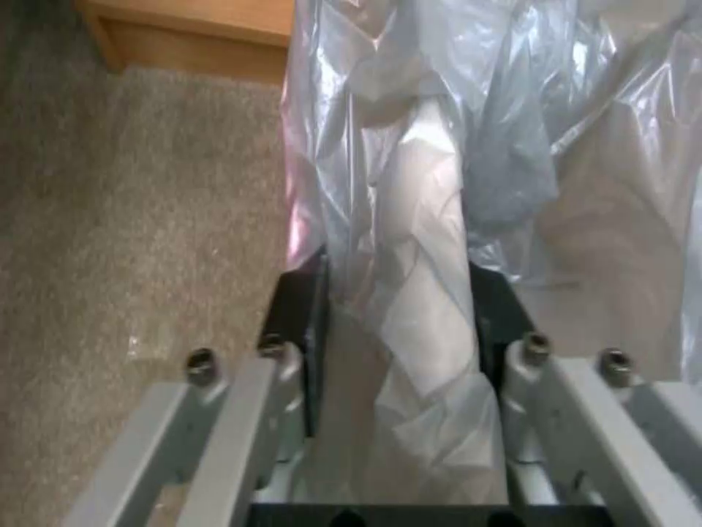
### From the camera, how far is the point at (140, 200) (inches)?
14 inches

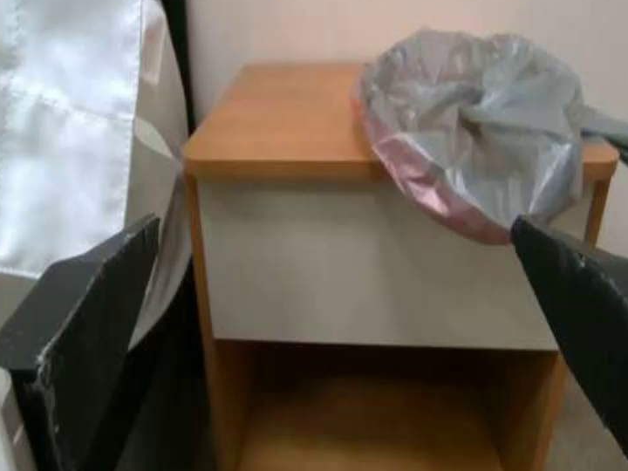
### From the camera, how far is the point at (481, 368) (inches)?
27 inches

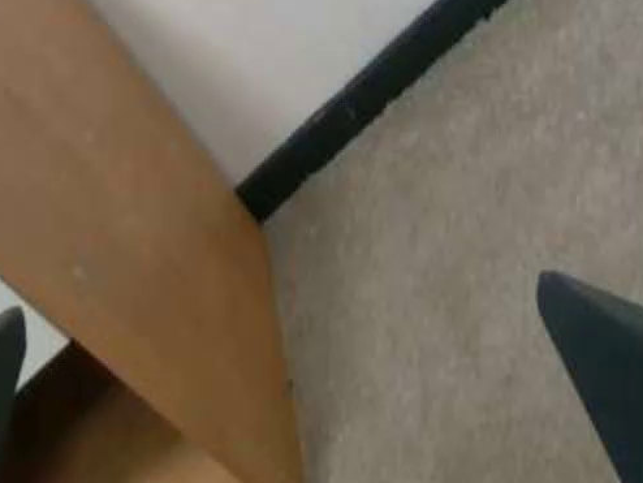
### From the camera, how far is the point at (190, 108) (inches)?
28 inches

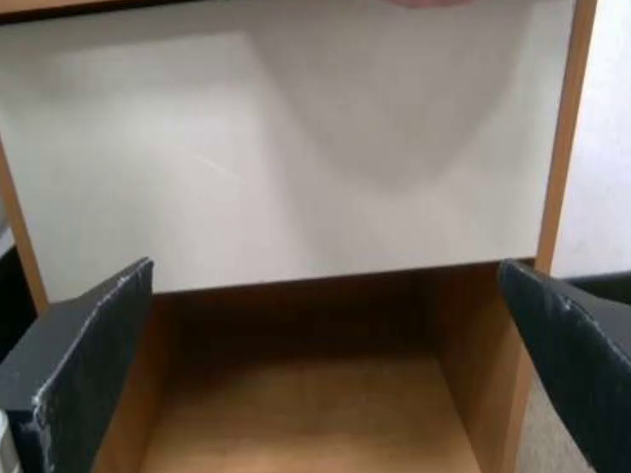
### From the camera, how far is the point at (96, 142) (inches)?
10 inches

